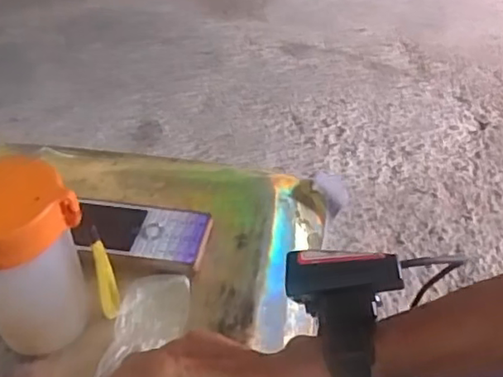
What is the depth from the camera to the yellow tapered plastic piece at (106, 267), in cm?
40.3
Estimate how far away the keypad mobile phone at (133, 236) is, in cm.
47.5
